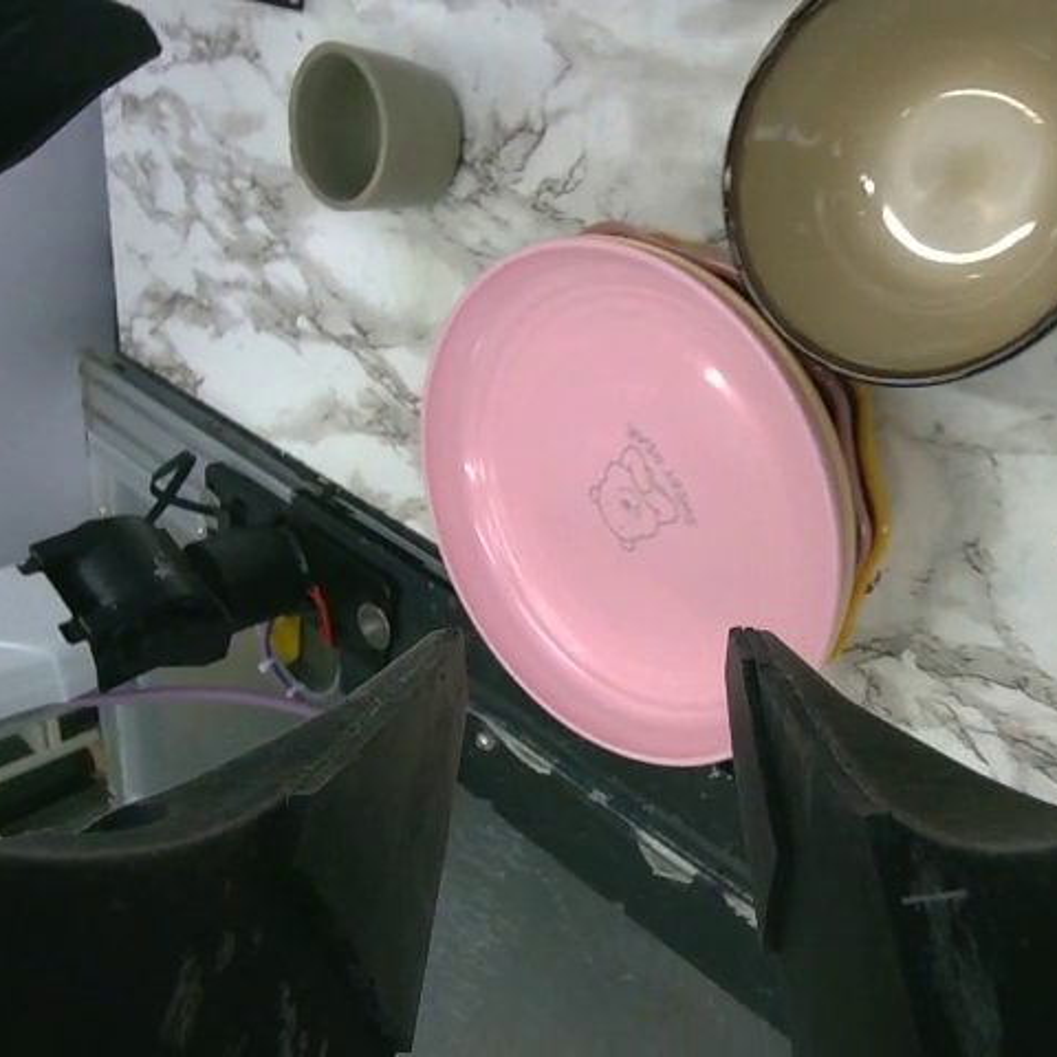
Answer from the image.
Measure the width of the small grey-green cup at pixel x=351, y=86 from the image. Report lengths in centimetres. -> From the image, the width of the small grey-green cup at pixel x=351, y=86 is estimated at 7.7 cm.
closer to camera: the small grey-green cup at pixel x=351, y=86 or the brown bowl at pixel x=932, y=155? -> When the small grey-green cup at pixel x=351, y=86 and the brown bowl at pixel x=932, y=155 are compared by distance to the camera, the closer is the brown bowl.
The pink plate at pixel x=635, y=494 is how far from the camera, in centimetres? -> The camera sees the pink plate at pixel x=635, y=494 at a depth of 33.4 cm.
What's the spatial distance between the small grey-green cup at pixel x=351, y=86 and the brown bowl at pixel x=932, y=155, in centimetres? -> The distance of the small grey-green cup at pixel x=351, y=86 from the brown bowl at pixel x=932, y=155 is about 25.8 cm.
